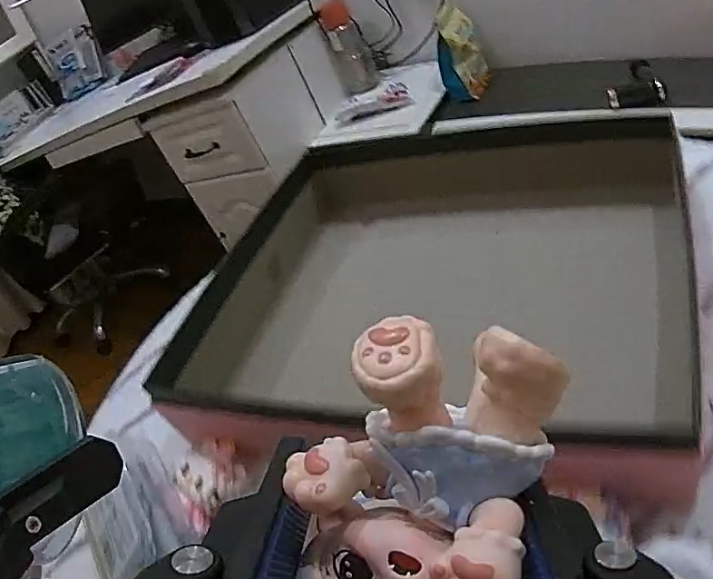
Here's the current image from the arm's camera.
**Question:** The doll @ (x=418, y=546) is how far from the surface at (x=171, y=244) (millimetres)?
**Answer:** 2281

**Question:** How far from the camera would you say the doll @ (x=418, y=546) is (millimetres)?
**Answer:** 90

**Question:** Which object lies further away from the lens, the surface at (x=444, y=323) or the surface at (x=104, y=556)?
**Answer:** surface at (x=444, y=323)

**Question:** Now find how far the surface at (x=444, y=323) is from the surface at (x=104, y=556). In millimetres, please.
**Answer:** 232

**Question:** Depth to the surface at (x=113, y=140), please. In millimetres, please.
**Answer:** 1368

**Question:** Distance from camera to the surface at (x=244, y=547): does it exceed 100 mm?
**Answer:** no

